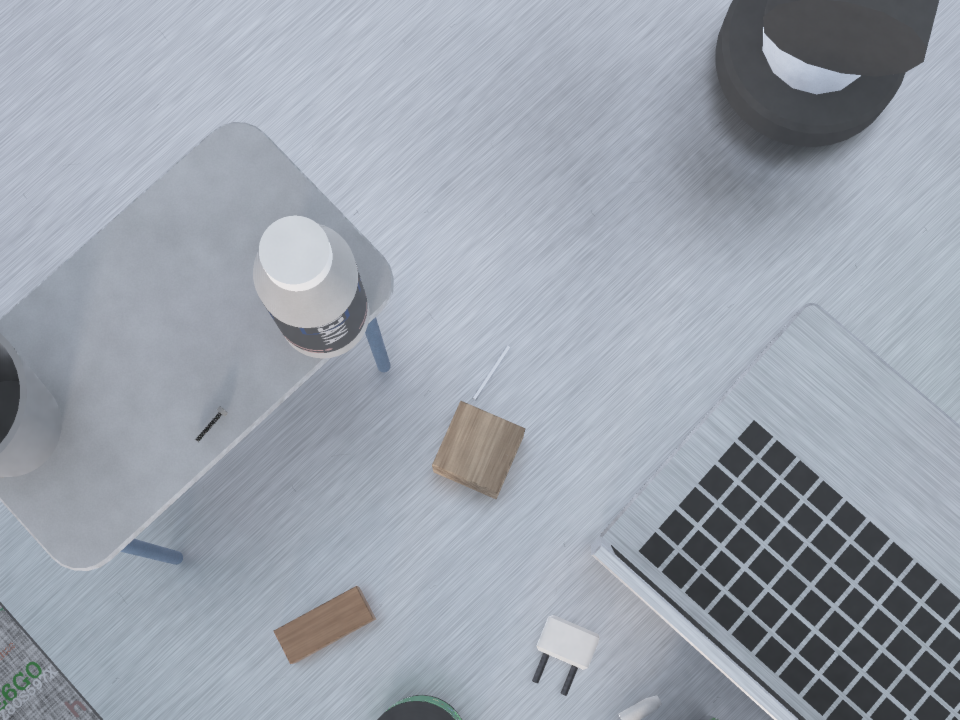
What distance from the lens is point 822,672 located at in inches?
36.97

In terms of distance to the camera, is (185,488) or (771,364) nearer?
(185,488)

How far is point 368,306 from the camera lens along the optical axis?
770 mm

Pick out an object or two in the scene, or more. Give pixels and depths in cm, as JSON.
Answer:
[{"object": "charger", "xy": [566, 647], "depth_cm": 93.8}, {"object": "block", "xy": [324, 625], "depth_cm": 92.8}]

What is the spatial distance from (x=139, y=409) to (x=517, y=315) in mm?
302

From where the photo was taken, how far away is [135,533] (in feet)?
2.479

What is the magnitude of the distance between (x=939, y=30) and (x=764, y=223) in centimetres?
18.1

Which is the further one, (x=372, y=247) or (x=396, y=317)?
(x=396, y=317)

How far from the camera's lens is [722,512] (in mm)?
955

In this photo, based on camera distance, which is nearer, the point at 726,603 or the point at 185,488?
the point at 185,488

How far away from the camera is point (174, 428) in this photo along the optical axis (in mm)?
764

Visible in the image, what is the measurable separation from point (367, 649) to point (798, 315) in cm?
34.5

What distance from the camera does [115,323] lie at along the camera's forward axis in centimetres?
77.4

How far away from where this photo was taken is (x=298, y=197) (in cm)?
78.6

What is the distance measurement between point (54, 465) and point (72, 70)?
0.361 m

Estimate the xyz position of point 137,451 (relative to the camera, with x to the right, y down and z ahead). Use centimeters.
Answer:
(-17.1, 4.6, 76.2)

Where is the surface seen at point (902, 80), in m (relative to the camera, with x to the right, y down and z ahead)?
(0.272, -0.180, 0.987)

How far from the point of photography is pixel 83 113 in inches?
39.89
